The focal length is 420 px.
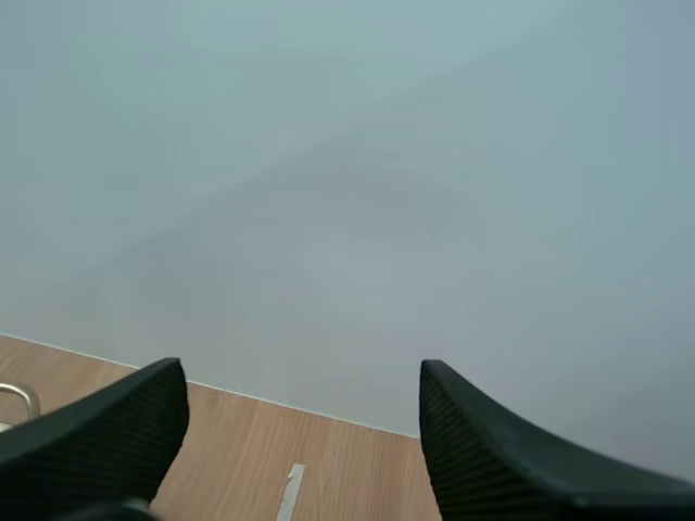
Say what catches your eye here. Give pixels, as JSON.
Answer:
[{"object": "pot handle", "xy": [14, 399]}]

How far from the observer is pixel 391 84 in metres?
0.239

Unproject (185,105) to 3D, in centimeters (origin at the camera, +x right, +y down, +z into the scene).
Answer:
(-10.7, -10.3, 27.0)

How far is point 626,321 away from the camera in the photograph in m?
0.306

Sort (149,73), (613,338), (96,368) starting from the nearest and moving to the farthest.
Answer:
(149,73) → (613,338) → (96,368)

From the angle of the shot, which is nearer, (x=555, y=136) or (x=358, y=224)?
(x=555, y=136)

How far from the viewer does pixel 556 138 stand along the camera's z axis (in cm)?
23.9

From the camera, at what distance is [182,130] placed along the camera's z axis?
0.924 ft

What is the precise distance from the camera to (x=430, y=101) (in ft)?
0.789

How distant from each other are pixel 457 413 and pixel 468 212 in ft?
0.694

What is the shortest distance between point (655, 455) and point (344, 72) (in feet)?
1.425

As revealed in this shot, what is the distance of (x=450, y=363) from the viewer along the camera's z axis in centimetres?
36.8

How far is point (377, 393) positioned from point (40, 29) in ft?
1.253

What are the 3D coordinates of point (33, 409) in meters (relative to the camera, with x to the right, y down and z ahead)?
(-0.260, 0.119, 0.342)

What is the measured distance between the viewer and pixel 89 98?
0.917 feet

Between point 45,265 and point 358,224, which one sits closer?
point 358,224

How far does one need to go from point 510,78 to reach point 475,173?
57mm

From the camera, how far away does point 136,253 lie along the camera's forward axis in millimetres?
361
